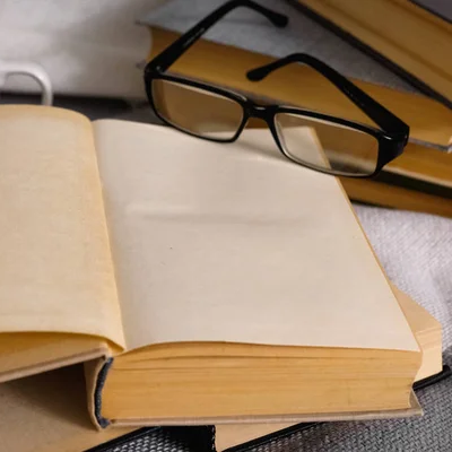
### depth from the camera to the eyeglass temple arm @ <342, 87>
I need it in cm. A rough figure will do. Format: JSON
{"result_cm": 61}

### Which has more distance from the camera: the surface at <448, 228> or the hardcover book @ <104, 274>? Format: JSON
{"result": "surface at <448, 228>"}

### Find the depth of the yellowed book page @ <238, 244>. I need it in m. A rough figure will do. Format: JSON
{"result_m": 0.51}

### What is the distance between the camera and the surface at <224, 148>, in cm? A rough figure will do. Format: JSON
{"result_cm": 60}

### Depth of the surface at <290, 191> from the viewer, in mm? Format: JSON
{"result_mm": 560}

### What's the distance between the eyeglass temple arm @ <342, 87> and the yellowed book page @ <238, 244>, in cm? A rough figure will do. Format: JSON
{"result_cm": 15}

